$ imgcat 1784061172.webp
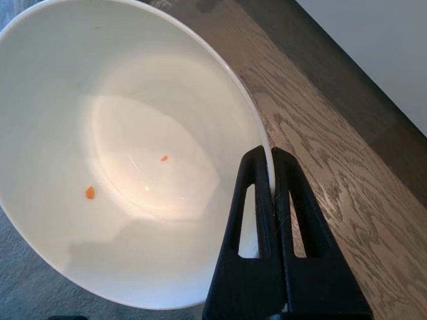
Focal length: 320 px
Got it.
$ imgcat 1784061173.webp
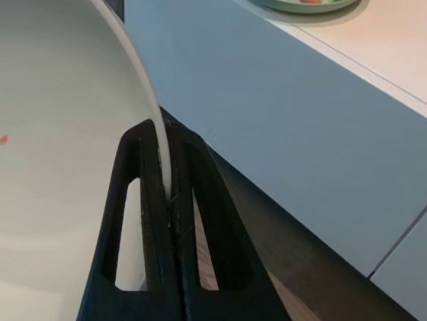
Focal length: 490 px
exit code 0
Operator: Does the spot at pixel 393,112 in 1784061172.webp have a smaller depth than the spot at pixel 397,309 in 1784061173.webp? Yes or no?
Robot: yes
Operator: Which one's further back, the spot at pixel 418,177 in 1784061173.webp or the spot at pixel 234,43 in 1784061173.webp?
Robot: the spot at pixel 234,43 in 1784061173.webp
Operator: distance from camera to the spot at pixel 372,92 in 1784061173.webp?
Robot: 59.5 centimetres
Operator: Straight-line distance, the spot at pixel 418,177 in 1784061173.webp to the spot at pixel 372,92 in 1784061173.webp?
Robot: 11.3 centimetres
